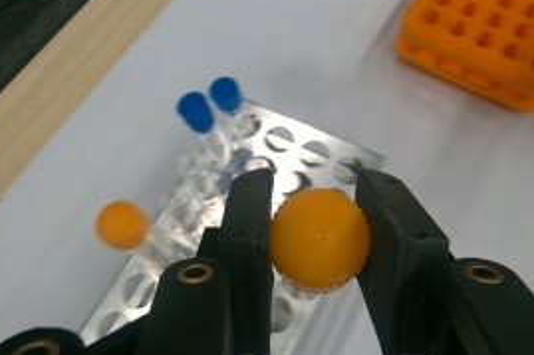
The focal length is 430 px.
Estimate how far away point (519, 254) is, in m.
0.30
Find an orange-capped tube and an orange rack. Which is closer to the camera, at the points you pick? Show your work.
Orange-capped tube: pixel (320, 238), depth ≈ 8.8 cm
Orange rack: pixel (517, 18), depth ≈ 32.8 cm
Comparison: 8.8 < 32.8
Answer: orange-capped tube
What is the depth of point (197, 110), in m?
0.22
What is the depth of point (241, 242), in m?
0.07
